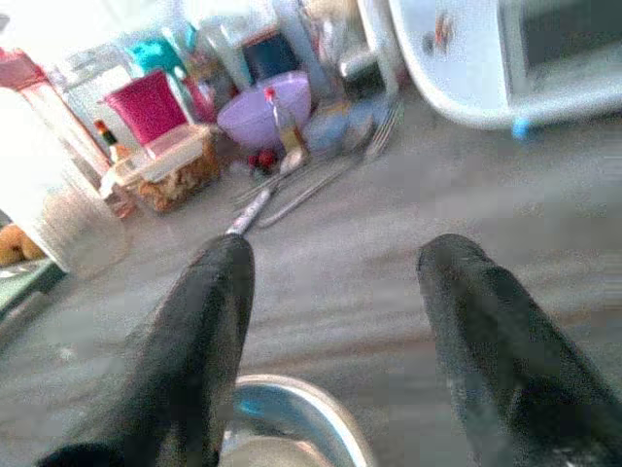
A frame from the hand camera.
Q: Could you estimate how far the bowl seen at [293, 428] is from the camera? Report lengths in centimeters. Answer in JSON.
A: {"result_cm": 17.4}
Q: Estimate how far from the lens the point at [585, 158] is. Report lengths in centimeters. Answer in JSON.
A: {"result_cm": 24.3}
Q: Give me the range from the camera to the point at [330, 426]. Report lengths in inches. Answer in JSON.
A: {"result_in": 6.4}
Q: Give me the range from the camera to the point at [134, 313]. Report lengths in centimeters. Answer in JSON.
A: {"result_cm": 32.4}
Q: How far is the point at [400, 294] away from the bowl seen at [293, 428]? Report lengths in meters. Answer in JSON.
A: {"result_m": 0.089}
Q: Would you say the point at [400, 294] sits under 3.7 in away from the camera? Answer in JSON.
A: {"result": false}
